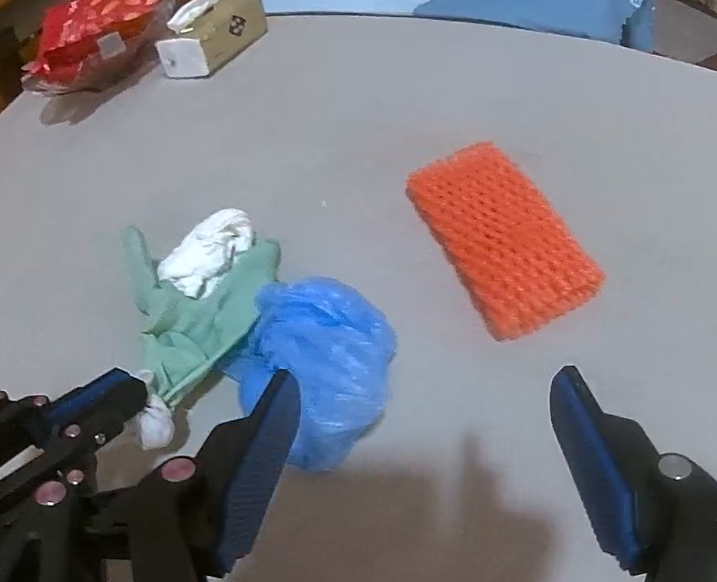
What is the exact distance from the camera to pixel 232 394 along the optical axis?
0.831ft

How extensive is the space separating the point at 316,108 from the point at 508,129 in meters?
0.171

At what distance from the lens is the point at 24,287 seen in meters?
0.355

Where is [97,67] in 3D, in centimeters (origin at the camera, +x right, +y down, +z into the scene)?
(-34.4, -26.9, 48.4)

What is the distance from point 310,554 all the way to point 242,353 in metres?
0.110

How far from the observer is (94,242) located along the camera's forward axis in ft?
1.189

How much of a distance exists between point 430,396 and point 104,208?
13.32 inches

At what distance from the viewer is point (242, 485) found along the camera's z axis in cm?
8.2

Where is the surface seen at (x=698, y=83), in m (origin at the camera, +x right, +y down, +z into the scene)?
(0.312, -0.191, 0.324)

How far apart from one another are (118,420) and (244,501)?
13.5 centimetres

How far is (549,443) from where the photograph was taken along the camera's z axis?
200 millimetres

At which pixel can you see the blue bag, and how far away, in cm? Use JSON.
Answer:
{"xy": [322, 350], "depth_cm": 20.9}

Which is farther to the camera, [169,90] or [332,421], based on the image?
[169,90]

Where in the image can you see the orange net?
(500, 235)

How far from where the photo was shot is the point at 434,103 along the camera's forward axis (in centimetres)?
36.6

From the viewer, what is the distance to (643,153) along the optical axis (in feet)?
0.947

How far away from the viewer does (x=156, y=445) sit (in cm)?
20.8

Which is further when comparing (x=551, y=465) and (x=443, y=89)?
(x=443, y=89)

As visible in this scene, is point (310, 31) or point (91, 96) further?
point (91, 96)
